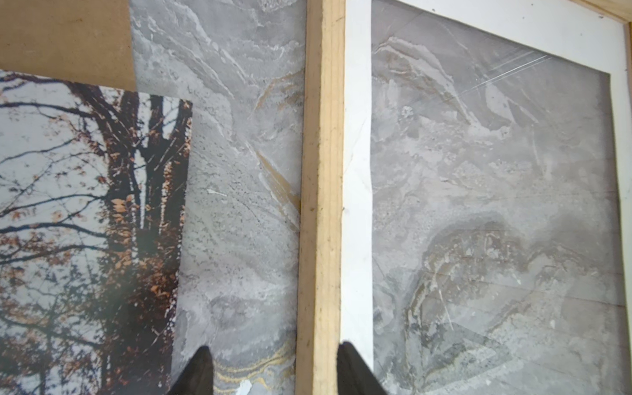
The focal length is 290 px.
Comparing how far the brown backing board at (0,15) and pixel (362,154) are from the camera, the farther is pixel (362,154).
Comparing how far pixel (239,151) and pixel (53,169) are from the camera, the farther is pixel (239,151).
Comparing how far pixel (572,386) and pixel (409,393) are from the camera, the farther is pixel (572,386).
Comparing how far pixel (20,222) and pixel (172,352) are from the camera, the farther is pixel (172,352).
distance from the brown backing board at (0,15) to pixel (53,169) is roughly 6.5 cm
